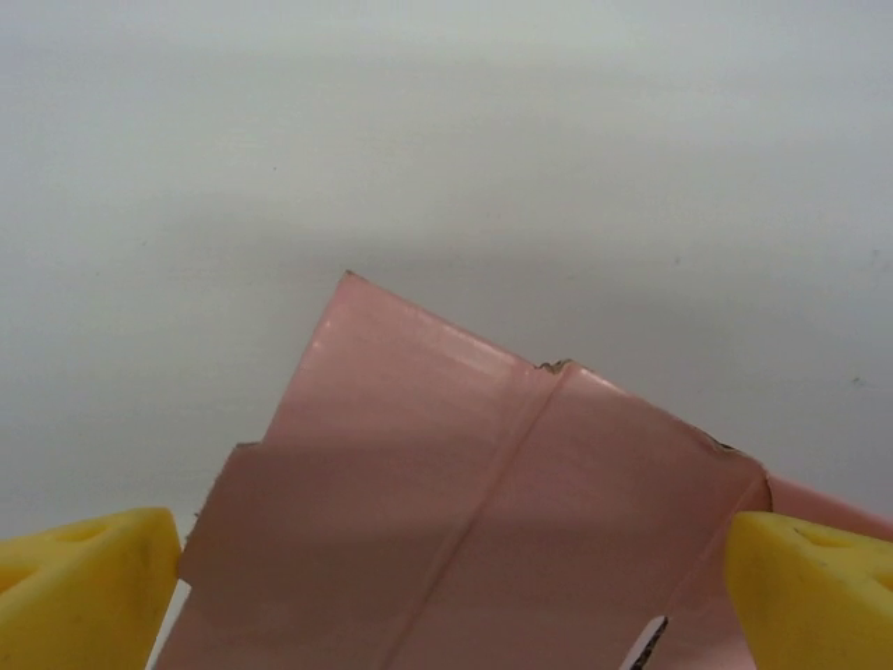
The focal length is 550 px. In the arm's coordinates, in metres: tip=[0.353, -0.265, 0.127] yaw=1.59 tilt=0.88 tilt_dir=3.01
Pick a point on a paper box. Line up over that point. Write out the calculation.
Paper box: at (473, 518)
Going straight down, the gripper lands at: (450, 538)
Error right in the picture ≈ 0.004 m
Error up in the picture ≈ 0.003 m
Picture right, in the arm's axes = (cos(yaw), sin(yaw)) = (cos(1.59), sin(1.59)) = (-0.019, 1.000)
Picture up, in the arm's axes = (-sin(yaw), cos(yaw)) = (-1.000, -0.019)
Move = error right × picture right + error up × picture up = 0.004 × (-0.019, 1.000) + 0.003 × (-1.000, -0.019) = (-0.003, 0.004) m
New position = tip + move = (0.353, -0.265) + (-0.003, 0.004) = (0.350, -0.261) m
Distance to move = √((-0.003)² + 0.004²) = 0.005 m
Already lined up (within 0.02 m)? 0.005 < 0.02, so yes
